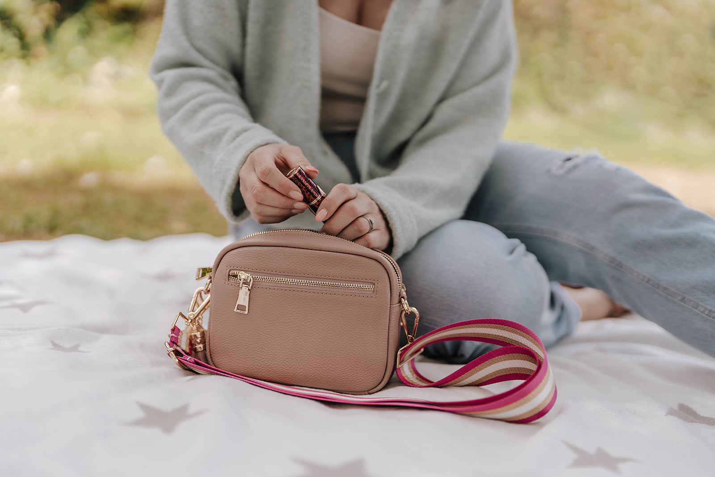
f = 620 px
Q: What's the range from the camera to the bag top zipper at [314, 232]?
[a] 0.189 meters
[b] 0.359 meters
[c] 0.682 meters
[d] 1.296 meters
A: [c] 0.682 meters
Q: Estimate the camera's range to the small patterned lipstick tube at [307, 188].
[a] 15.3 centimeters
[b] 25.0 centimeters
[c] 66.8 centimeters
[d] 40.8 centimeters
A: [c] 66.8 centimeters
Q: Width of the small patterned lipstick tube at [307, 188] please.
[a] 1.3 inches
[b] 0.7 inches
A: [b] 0.7 inches
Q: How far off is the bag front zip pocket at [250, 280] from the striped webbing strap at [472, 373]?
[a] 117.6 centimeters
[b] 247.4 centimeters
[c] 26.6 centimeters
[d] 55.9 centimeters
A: [c] 26.6 centimeters
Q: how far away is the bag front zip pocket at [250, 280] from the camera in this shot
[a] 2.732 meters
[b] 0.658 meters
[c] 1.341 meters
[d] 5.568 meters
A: [b] 0.658 meters
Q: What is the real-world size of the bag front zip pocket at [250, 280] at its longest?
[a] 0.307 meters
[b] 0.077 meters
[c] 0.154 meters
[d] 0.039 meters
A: [c] 0.154 meters
